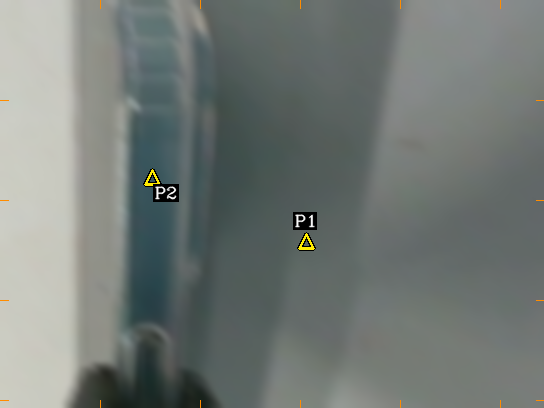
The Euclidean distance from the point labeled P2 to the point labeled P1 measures 53mm.
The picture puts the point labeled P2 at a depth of 105mm.
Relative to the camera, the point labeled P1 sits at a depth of 152mm.
